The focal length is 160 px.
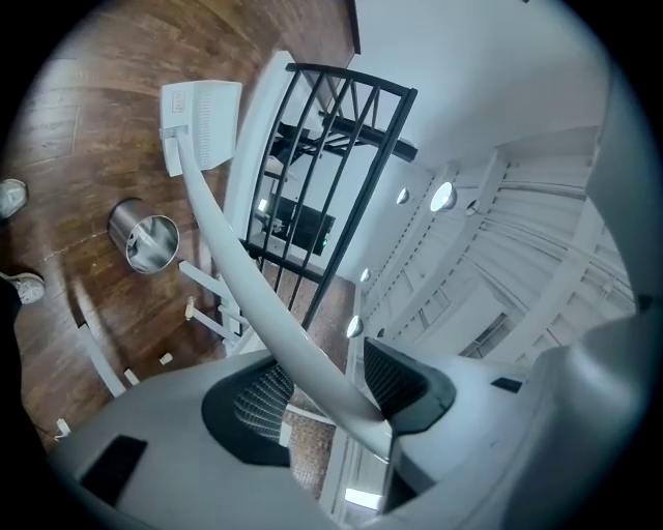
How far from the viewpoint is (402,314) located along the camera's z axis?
3.09m

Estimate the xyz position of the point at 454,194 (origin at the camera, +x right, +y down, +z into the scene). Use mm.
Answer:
(1733, -968, 1751)

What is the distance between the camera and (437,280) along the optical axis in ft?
8.61

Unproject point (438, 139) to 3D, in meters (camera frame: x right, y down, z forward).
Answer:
(2.305, -2.648, 2.408)

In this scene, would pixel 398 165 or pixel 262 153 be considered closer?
pixel 262 153

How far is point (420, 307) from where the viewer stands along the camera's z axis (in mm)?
2939

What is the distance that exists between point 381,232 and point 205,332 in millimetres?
5795

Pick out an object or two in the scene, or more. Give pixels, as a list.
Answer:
- pan (201, 122)
- can (145, 237)

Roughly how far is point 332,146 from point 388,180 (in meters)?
2.91

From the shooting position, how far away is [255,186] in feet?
3.39

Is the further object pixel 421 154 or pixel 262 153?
pixel 421 154

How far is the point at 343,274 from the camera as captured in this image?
6855 millimetres

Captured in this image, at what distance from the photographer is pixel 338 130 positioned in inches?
60.24

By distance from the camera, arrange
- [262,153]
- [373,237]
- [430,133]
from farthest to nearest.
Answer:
[373,237] → [430,133] → [262,153]

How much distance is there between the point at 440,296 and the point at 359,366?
289.1 centimetres

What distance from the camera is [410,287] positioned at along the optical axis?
12.256ft

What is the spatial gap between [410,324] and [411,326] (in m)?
0.08

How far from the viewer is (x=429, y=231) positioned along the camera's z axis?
3.85m
